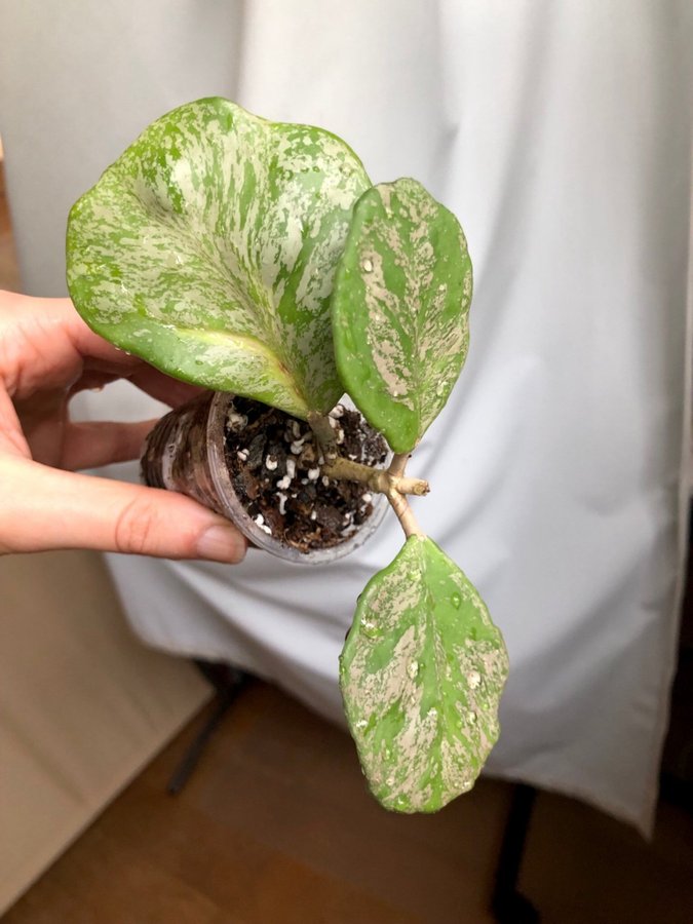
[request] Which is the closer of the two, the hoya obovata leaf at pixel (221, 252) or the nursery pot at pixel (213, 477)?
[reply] The nearer one is the hoya obovata leaf.
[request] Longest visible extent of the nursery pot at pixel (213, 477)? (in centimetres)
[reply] 7.3 cm or so.
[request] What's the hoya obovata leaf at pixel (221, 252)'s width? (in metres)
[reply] Just about 0.076 m.
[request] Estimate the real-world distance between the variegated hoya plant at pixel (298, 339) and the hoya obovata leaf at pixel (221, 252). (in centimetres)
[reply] The distance is about 2.8 cm.
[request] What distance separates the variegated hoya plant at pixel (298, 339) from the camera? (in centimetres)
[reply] Approximately 22.5 cm.
